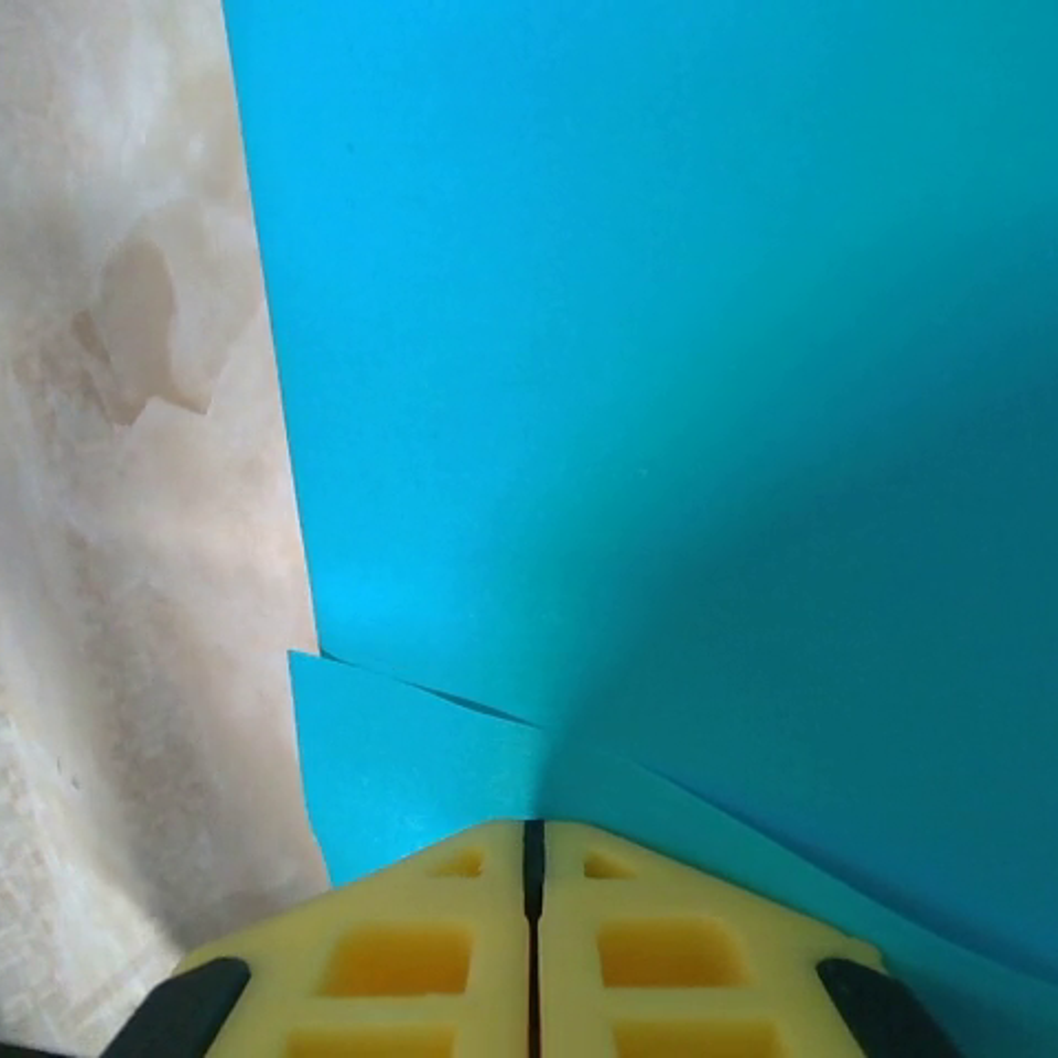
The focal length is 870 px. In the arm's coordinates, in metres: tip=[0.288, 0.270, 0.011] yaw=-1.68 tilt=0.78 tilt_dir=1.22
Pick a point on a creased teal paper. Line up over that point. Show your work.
Creased teal paper: pixel (408, 770)
Where the gripper would land: (554, 855)
Offset right in the picture ≈ -0.025 m
Offset up in the picture ≈ 0.000 m
Picture right, in the arm's axes = (cos(yaw), sin(yaw)) = (cos(-1.68), sin(-1.68)) = (-0.109, -0.994)
Picture up, in the arm's axes = (-sin(yaw), cos(yaw)) = (0.994, -0.109)
Move = offset right × picture right + offset up × picture up = -0.025 × (-0.109, -0.994) + 0.000 × (0.994, -0.109) = (0.003, 0.025) m
Target = tip + move = (0.288, 0.270) + (0.003, 0.025) = (0.291, 0.295) m
Length of the move = √(0.003² + 0.025²) = 0.025 m
Lined up before the move (within 0.02 m)? 0.025 ≥ 0.02, so no
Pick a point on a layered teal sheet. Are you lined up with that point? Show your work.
Layered teal sheet: pixel (761, 362)
Where the gripper would land: (554, 855)
Offset right in the picture ≈ 0.020 m
Offset up in the picture ≈ 0.054 m
Picture right, in the arm's axes = (cos(yaw), sin(yaw)) = (cos(-1.68), sin(-1.68)) = (-0.109, -0.994)
Picture up, in the arm's axes = (-sin(yaw), cos(yaw)) = (0.994, -0.109)
Move = offset right × picture right + offset up × picture up = 0.020 × (-0.109, -0.994) + 0.054 × (0.994, -0.109) = (0.051, -0.026) m
Target = tip + move = (0.288, 0.270) + (0.051, -0.026) = (0.339, 0.244) m
Length of the move = √(0.051² + (-0.026)²) = 0.057 m
Lined up (within 0.02 m)? 0.057 ≥ 0.02, so no
